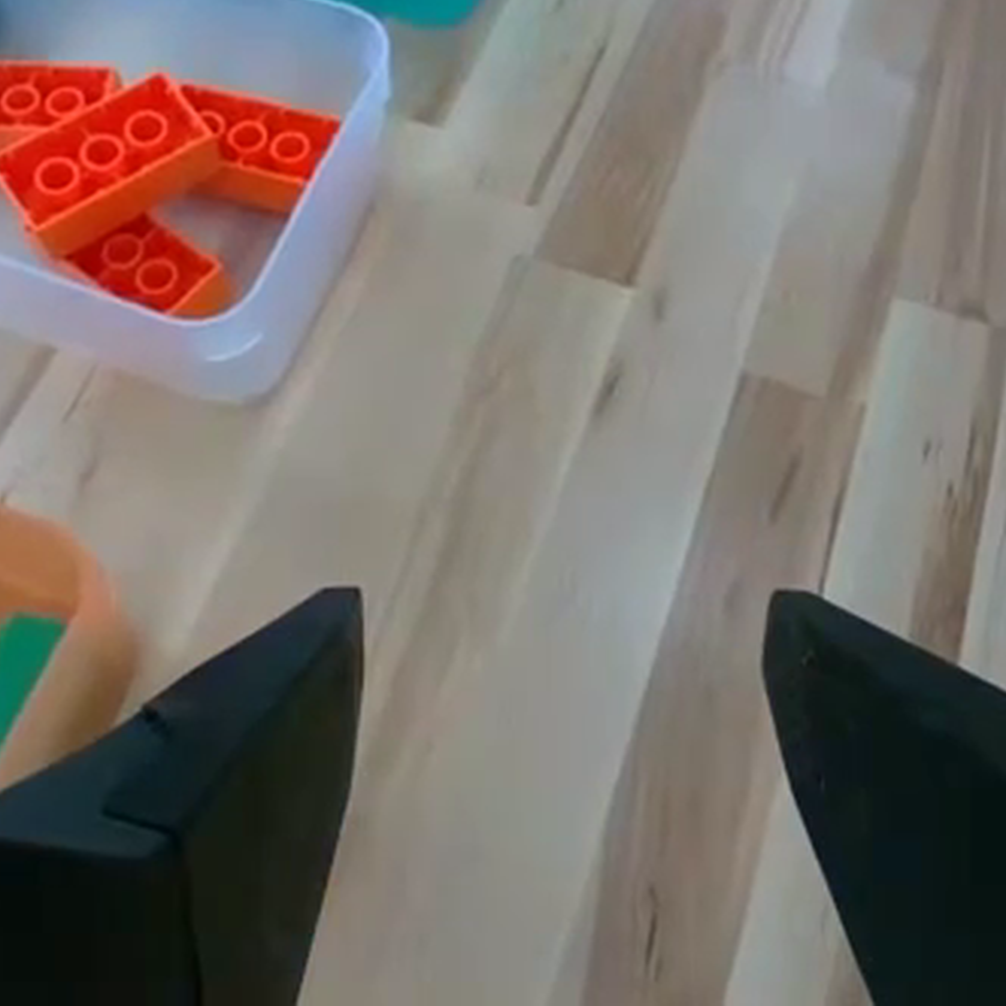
Across the image, toward the red-orange block at (280, 137), which way does the orange block at (125, 156) need to go? Left or right?
Answer: Right
Estimate the width of the orange block at (125, 156): is it above 8cm? Yes or no?
Answer: No
